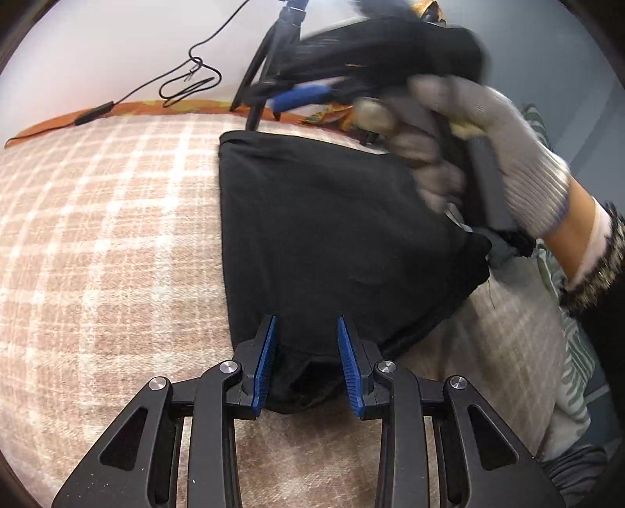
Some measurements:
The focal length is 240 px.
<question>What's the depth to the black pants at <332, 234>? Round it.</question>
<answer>18 centimeters.</answer>
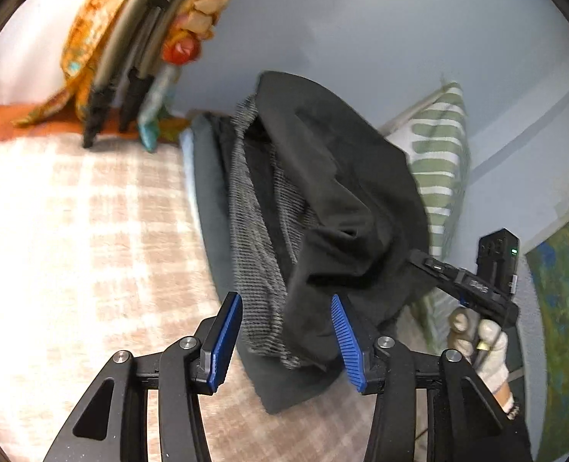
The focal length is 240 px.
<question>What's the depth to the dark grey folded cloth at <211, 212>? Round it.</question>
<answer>20 centimeters.</answer>
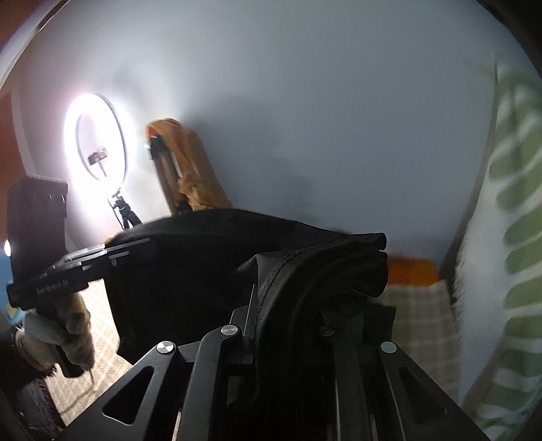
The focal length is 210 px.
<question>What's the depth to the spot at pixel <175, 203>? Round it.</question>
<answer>35 centimeters.</answer>
